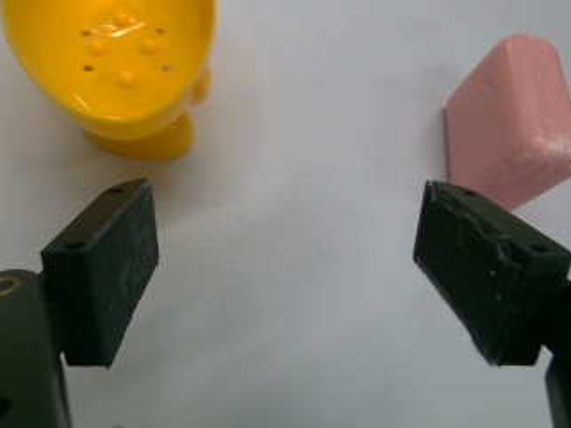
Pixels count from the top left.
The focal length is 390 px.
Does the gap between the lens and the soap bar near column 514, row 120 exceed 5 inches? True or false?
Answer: True.
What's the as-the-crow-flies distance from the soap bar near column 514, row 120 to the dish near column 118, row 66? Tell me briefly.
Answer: About 6.7 inches apart.
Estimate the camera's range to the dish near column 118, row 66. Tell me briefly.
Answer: Somewhere near 6.2 inches.
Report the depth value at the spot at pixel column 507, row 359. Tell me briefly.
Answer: Somewhere near 3.2 inches.
